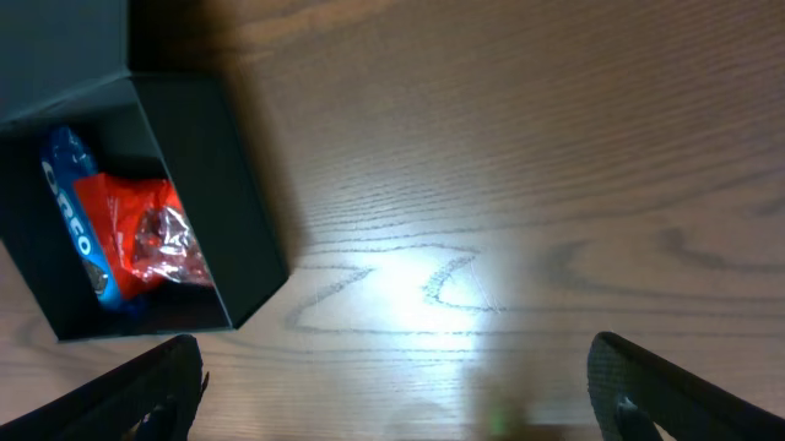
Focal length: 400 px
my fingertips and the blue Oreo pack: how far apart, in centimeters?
37.6 cm
